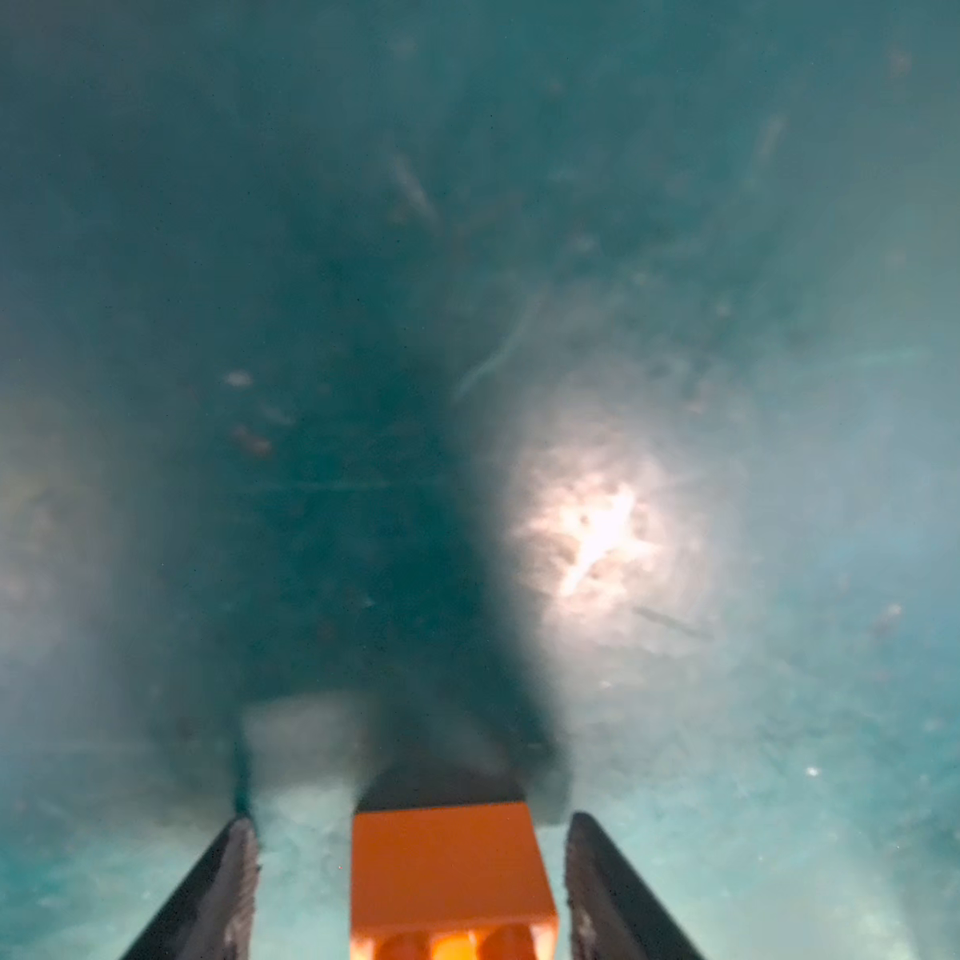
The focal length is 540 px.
Question: In the wrist view, how should the gripper be shifted to sit in line with the orange brick at column 449, row 882?
Answer: right by 0.6 cm, down by 0.0 cm

Question: At what distance from the camera does the orange brick at column 449, row 882 appear?
Answer: 8.5 cm

